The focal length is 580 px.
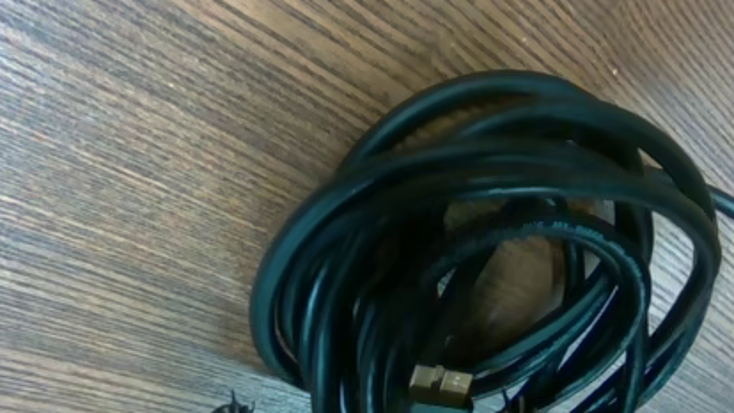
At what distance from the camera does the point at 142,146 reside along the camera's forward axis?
0.122 meters

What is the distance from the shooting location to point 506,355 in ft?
0.502

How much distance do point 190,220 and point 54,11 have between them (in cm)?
4.9

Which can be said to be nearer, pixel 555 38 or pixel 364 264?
pixel 364 264

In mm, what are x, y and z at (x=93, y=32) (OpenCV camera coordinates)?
(-52, -33, 112)

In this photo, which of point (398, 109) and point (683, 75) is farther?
point (683, 75)

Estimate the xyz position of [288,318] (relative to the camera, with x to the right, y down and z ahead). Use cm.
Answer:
(-1.7, 2.4, 12.3)

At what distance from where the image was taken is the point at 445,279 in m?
0.124

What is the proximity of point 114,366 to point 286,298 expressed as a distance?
52mm

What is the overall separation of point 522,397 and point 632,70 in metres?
0.095

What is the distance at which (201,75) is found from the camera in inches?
4.75

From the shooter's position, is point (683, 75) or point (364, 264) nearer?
point (364, 264)

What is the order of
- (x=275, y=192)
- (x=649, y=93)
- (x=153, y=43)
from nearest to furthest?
(x=153, y=43) → (x=275, y=192) → (x=649, y=93)

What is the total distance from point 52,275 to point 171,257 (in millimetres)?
25

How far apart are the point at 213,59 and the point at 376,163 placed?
42mm

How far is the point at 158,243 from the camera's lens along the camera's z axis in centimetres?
13.1

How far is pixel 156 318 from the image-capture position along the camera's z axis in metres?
0.138

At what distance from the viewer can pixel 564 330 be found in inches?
5.93

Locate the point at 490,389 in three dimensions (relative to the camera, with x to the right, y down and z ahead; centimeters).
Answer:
(3.4, 5.0, 15.3)

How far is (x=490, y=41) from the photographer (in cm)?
13.9

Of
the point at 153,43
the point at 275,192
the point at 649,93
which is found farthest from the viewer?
the point at 649,93

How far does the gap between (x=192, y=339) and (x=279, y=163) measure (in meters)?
0.050

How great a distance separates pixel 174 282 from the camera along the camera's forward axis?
13.6 cm
